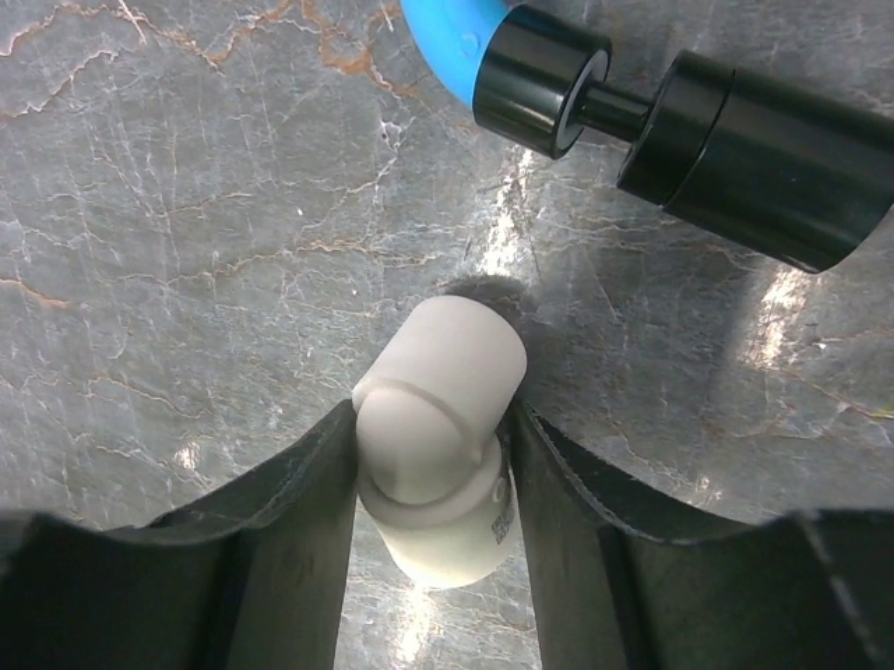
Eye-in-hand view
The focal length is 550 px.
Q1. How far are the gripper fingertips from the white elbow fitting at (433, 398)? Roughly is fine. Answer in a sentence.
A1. Right now, the white elbow fitting at (433, 398) is 3 cm from the gripper tips.

